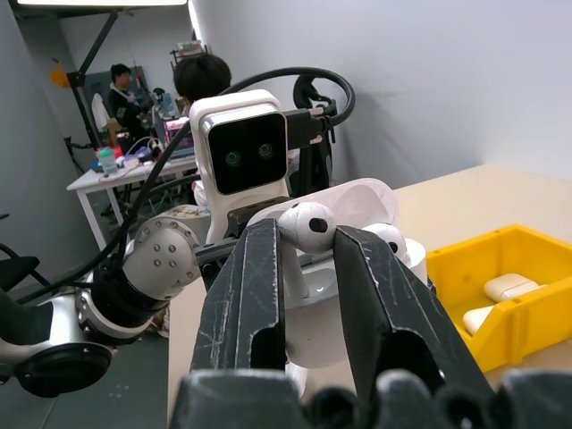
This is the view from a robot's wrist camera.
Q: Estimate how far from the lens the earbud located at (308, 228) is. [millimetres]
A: Maybe 96 mm.
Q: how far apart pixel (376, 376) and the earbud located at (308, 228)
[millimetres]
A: About 42 mm.
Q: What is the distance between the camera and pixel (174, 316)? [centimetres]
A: It's about 47.3 cm away.
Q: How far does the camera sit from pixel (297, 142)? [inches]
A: 7.9 in, roughly.
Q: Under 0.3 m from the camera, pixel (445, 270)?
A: no
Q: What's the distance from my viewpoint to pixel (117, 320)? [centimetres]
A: Roughly 29.1 cm from the viewpoint.
